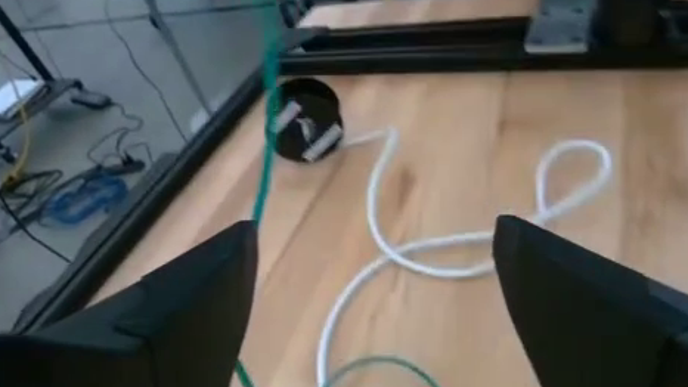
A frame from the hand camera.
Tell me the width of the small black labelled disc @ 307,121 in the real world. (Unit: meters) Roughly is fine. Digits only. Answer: 0.06
